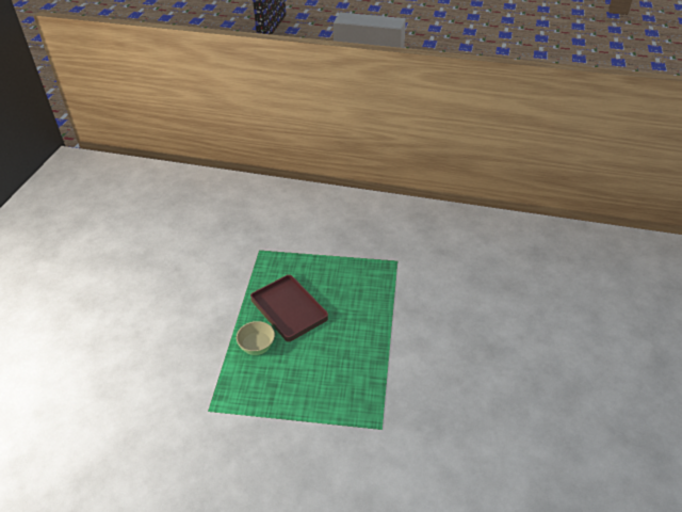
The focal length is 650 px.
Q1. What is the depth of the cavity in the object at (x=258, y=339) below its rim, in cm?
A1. 1.8

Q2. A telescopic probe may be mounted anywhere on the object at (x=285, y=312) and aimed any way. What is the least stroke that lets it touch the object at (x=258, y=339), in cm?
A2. 1.3

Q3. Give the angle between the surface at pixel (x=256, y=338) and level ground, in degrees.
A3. 1

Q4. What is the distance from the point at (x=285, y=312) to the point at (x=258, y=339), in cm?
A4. 7.1

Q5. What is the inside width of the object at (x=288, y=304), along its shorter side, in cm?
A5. 7.9

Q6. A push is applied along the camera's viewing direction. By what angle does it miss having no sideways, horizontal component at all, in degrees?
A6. 46

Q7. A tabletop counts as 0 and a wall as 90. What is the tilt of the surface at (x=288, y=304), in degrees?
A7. 0

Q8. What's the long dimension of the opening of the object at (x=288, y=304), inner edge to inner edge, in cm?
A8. 11.6

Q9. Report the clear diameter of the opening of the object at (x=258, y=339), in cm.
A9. 5.7

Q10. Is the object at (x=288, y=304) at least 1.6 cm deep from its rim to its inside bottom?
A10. No

